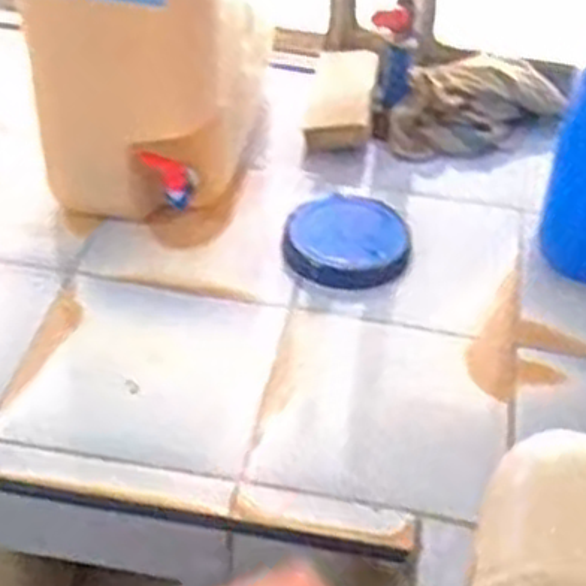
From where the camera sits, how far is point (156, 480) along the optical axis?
77.9 centimetres

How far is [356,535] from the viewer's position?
0.76 m

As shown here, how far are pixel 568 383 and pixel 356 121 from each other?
410mm

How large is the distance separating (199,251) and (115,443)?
0.710ft

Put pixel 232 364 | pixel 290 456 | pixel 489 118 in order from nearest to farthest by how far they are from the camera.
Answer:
pixel 290 456, pixel 232 364, pixel 489 118

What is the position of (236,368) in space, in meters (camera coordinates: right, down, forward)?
(-0.048, 0.065, 0.890)

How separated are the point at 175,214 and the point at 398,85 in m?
0.29

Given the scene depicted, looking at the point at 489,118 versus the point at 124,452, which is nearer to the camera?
the point at 124,452

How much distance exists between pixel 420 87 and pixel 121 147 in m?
0.36

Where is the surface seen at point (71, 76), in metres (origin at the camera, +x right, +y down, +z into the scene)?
(-0.182, -0.177, 0.866)

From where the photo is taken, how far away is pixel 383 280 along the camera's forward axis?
95.6 centimetres

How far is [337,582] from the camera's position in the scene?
2.456ft

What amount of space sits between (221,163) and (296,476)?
0.34 m

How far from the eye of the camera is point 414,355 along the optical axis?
2.940 ft

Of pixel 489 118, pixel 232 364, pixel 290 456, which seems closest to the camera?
pixel 290 456

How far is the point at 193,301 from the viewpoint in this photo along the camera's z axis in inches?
36.67

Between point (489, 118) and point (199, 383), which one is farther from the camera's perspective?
point (489, 118)

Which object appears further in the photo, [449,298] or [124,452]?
[449,298]

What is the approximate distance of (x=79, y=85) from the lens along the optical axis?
2.861ft

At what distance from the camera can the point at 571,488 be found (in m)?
0.38

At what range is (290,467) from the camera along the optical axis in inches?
31.44

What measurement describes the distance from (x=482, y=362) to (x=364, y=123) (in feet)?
1.15

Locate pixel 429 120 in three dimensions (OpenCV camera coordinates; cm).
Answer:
(14.8, -18.7, 111.7)
